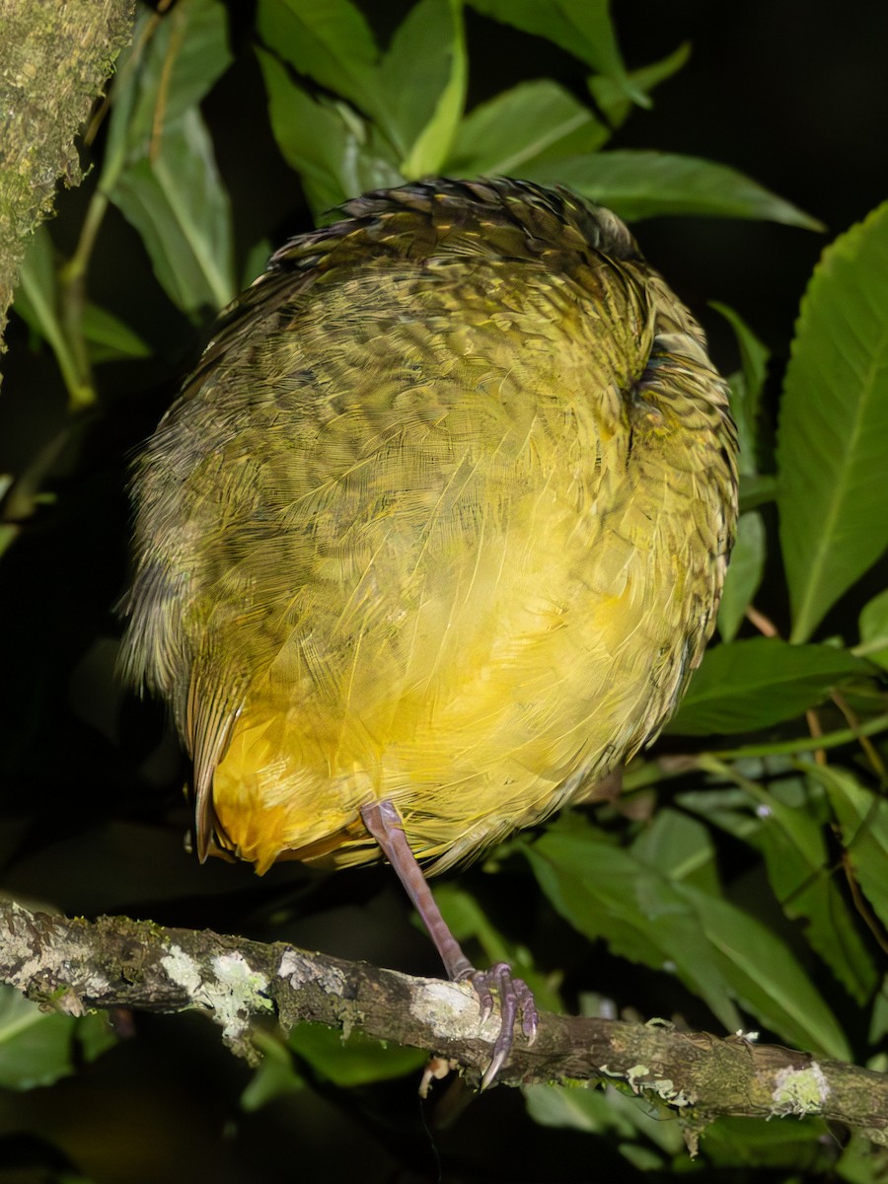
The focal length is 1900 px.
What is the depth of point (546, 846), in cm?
29.6
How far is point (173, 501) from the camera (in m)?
0.254
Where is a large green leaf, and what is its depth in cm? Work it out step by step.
Position in the image: (683, 933)
Edge pixels: (534, 843), (847, 1047)
Size in pixels = √((847 − 534)² + (1047 − 843)²) = 374 px
True size ≈ 5.7 cm
Depth = focal length × true size / size in pixels = 1900 × 5.7 / 374 = 29.0 cm
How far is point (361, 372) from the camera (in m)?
0.246
